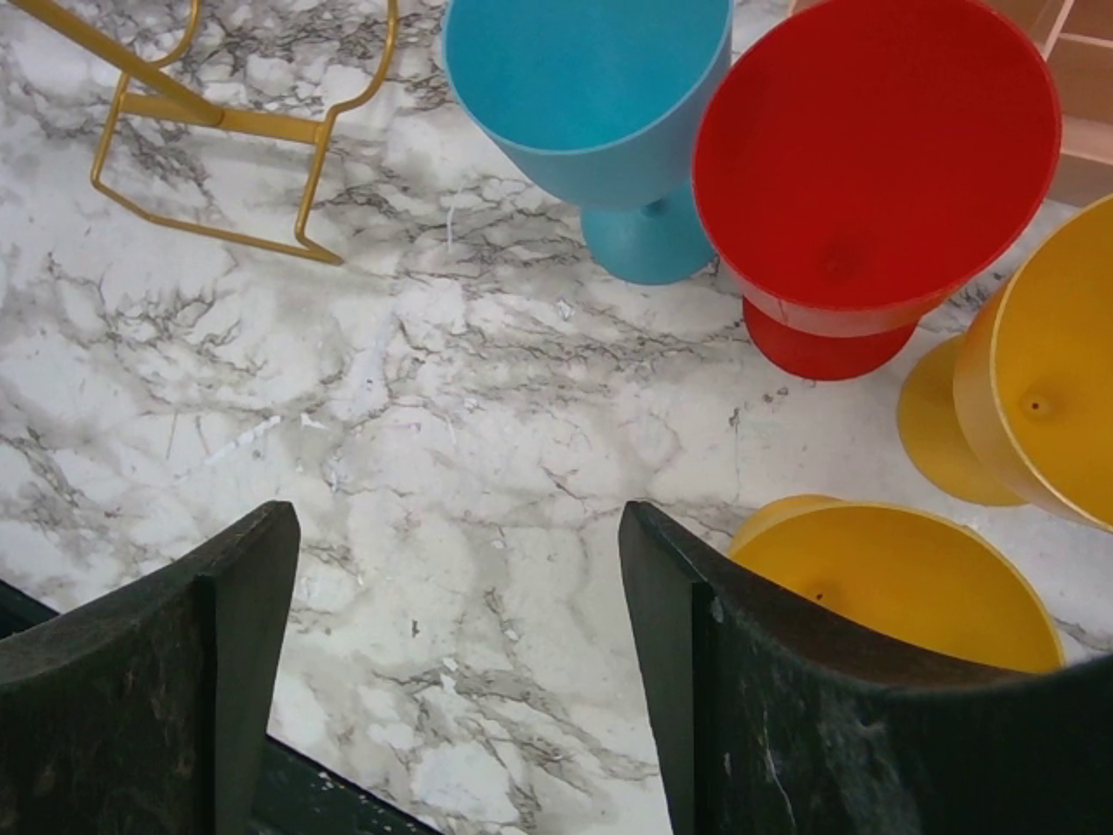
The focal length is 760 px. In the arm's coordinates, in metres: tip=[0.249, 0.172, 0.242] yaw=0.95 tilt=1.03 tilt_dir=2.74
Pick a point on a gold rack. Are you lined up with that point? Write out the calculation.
Gold rack: at (178, 105)
Spot straight below the gripper: (643, 514)
Error right in the image ≈ -0.236 m
Error up in the image ≈ 0.225 m
Image right, in the arm's axes = (cos(yaw), sin(yaw)) = (cos(0.95), sin(0.95)) = (0.582, 0.813)
Image up, in the arm's axes = (-sin(yaw), cos(yaw)) = (-0.813, 0.582)
Move = error right * image right + error up * image up = -0.236 * (0.582, 0.813) + 0.225 * (-0.813, 0.582) = (-0.320, -0.061) m
New position = tip + move = (0.249, 0.172) + (-0.320, -0.061) = (-0.071, 0.111) m
Length of the move = sqrt((-0.320)^2 + (-0.061)^2) = 0.326 m
Lined up (within 0.02 m)? 0.326 >= 0.02, so no
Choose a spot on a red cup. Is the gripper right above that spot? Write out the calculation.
Red cup: at (880, 146)
Spot straight below the gripper: (643, 514)
Error right in the image ≈ 0.094 m
Error up in the image ≈ 0.105 m
Image right, in the arm's axes = (cos(yaw), sin(yaw)) = (cos(0.95), sin(0.95)) = (0.582, 0.813)
Image up, in the arm's axes = (-sin(yaw), cos(yaw)) = (-0.813, 0.582)
Move = error right * image right + error up * image up = 0.094 * (0.582, 0.813) + 0.105 * (-0.813, 0.582) = (-0.031, 0.138) m
New position = tip + move = (0.249, 0.172) + (-0.031, 0.138) = (0.218, 0.310) m
Length of the move = sqrt((-0.031)^2 + 0.138^2) = 0.141 m
Lined up (within 0.02 m)? 0.141 >= 0.02, so no
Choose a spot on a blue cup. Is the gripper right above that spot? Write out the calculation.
Blue cup: at (583, 77)
Spot straight below the gripper: (643, 514)
Error right in the image ≈ 0.002 m
Error up in the image ≈ 0.157 m
Image right, in the arm's axes = (cos(yaw), sin(yaw)) = (cos(0.95), sin(0.95)) = (0.582, 0.813)
Image up, in the arm's axes = (-sin(yaw), cos(yaw)) = (-0.813, 0.582)
Move = error right * image right + error up * image up = 0.002 * (0.582, 0.813) + 0.157 * (-0.813, 0.582) = (-0.126, 0.093) m
New position = tip + move = (0.249, 0.172) + (-0.126, 0.093) = (0.123, 0.265) m
Length of the move = sqrt((-0.126)^2 + 0.093^2) = 0.157 m
Lined up (within 0.02 m)? 0.157 >= 0.02, so no
